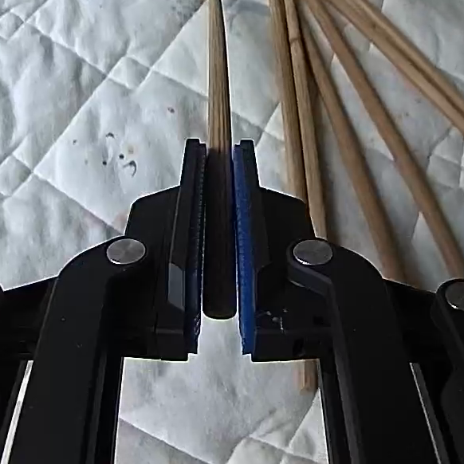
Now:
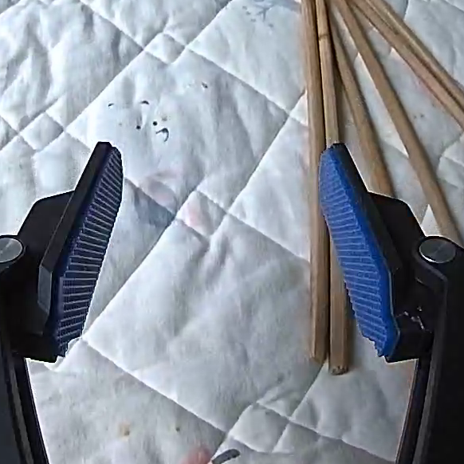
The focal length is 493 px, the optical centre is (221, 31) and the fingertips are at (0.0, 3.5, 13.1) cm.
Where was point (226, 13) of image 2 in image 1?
[190, 26]
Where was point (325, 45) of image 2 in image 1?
[297, 49]
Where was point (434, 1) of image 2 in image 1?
out of view
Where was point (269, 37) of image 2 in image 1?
[236, 47]
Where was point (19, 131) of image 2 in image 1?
out of view
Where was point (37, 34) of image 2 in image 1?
out of view
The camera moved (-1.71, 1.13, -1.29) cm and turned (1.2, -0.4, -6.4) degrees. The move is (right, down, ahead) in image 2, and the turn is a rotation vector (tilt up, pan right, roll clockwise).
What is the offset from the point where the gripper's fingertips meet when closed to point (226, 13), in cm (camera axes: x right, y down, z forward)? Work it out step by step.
Same point in image 1: (190, 26)
Lens distortion: small
Without the rotation = (190, 26) rotated by (-1.2, 0.4, 6.4) degrees = (194, 33)
Parallax in x = 194 - 226 = -32 px
Pixels from centre = 194 - 221 = -27 px
Depth = (focal length × move right - pixels from centre × move ahead) / parallax = (493 × (-1.71) - (-27) × (-1.29)) / (-32) = (-843.03 - 34.83) / (-32) = -877.86 / (-32) = 27.4 cm
Right of the camera = (x - centre x) × depth / focal length = (226 - 221) × 27.4 / 493 = 0.3 cm
Down from the camera = (y - centre y) × depth / focal length = (13 - 31) × 27.4 / 493 = -1.0 cm
From the fingertips = (right, down, depth) - fingertips = (0.3, -1.0, 27.4) - (0.0, 3.5, 13.1) = (0.3, -4.5, 14.3) cm
Between the fingers? no
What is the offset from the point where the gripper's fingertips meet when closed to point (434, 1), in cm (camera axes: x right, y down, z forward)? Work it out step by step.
Same point in image 1: out of view, so can't triangulate
Depth by eye ≈ 32.3 cm
Right of the camera ≈ 14.9 cm
Down from the camera ≈ -2.0 cm
From the fingertips = (right, down, depth) - fingertips = (14.9, -2.0, 32.3) - (0.0, 3.5, 13.1) = (14.9, -5.5, 19.2) cm
Between the fingers? no
